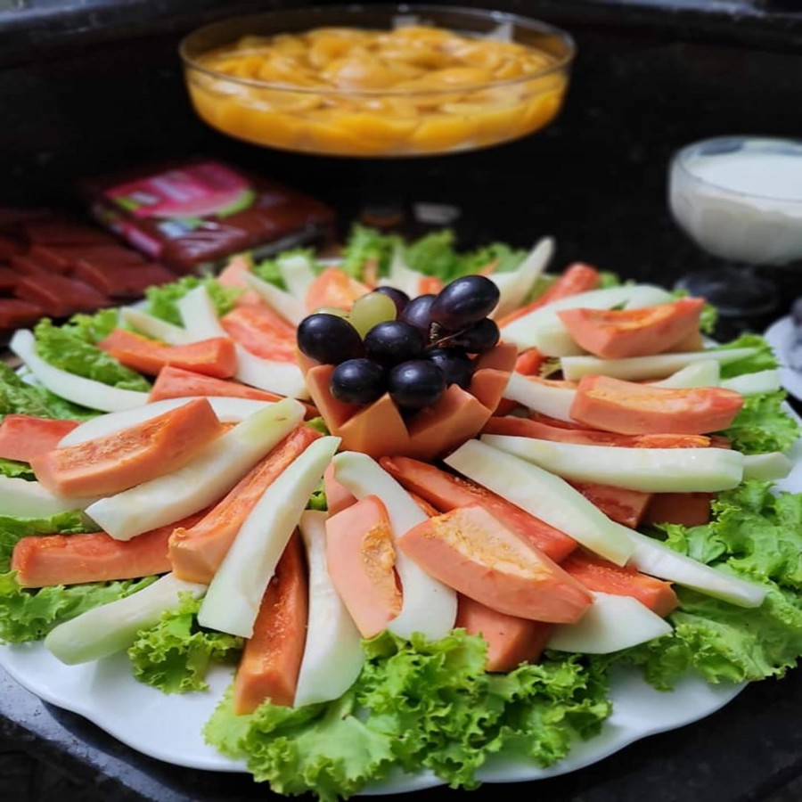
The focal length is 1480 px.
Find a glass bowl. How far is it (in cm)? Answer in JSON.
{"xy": [386, 104], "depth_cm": 84.4}
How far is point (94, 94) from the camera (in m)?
0.91
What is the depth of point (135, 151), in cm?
96.1
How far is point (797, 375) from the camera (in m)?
0.79
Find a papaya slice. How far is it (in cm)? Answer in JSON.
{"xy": [475, 494], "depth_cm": 65.7}
